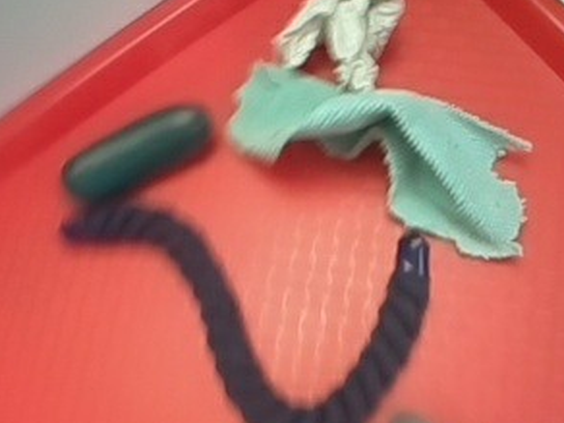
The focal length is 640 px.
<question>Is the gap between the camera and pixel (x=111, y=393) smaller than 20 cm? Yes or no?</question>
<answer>No</answer>
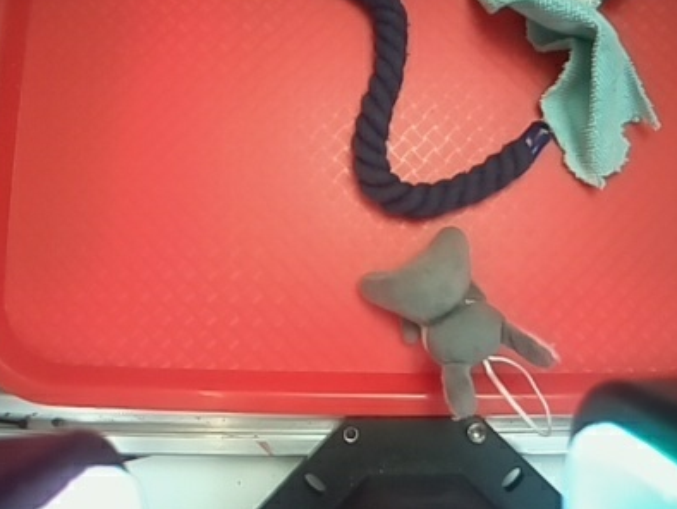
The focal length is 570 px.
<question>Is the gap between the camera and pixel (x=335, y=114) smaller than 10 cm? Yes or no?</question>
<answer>No</answer>
